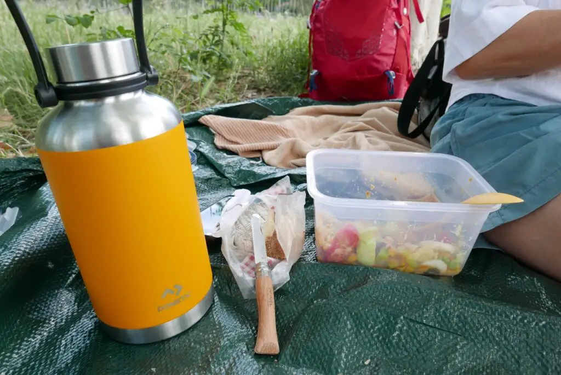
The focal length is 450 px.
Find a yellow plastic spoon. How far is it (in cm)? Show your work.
Location: (492, 199)
Edges: (462, 202), (522, 200)
Apparent size = sqrt((522 - 462)**2 + (202 - 200)**2) = 60 px
Physical size ~ 6.4 cm
Depth = focal length * physical size / apparent size = 450 * 6.4 / 60 = 48.0 cm
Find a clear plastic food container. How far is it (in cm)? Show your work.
Location: (395, 208)
Edges: (308, 191), (483, 221)
Apparent size = sqrt((483 - 308)**2 + (221 - 191)**2) = 178 px
Physical size ~ 20.9 cm
Depth = focal length * physical size / apparent size = 450 * 20.9 / 178 = 52.8 cm
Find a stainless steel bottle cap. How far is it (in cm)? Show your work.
Location: (93, 60)
Edges: (50, 64), (137, 56)
Apparent size = sqrt((137 - 50)**2 + (64 - 56)**2) = 87 px
Physical size ~ 6.7 cm
Depth = focal length * physical size / apparent size = 450 * 6.7 / 87 = 34.7 cm
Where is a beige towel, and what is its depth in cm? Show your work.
Location: (313, 132)
Edges: (215, 137), (416, 126)
Apparent size = sqrt((416 - 215)**2 + (137 - 126)**2) = 201 px
Physical size ~ 41.0 cm
Depth = focal length * physical size / apparent size = 450 * 41.0 / 201 = 91.8 cm
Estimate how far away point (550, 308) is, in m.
0.480
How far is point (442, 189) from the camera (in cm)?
61.3
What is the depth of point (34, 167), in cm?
67.3
